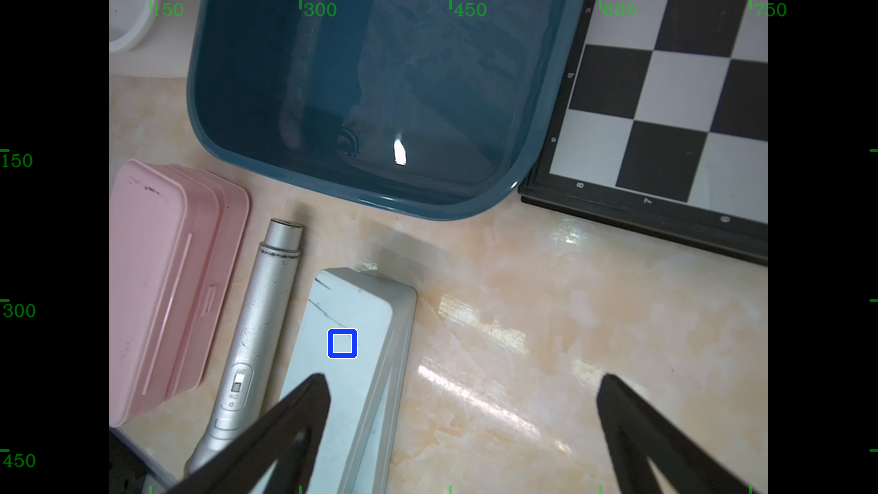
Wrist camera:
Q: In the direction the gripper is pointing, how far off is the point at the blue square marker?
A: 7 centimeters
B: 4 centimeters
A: A
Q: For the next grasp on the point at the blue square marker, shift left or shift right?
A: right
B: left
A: B
